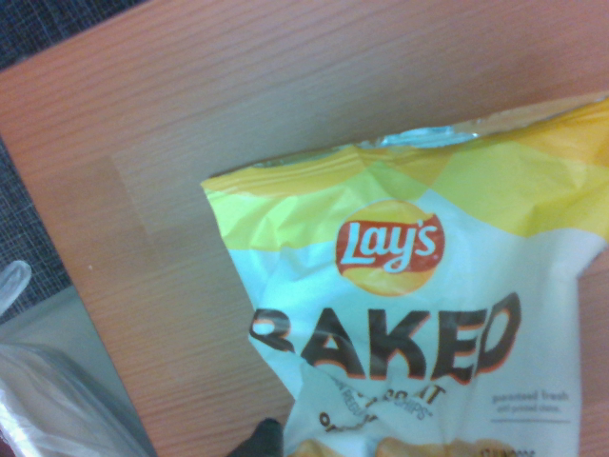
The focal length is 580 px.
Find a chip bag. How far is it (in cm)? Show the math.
Position in the image: (409, 273)
Edges: (249, 332), (576, 280)
Size in the image = √((576 − 249)² + (332 − 280)²) = 331 px
Physical size ≈ 8.6 cm
Distance from the camera = focal length × physical size / size in the image = 580 × 8.6 / 331 = 15.1 cm
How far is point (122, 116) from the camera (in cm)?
18.0
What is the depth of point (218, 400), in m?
0.20
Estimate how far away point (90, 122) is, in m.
0.18
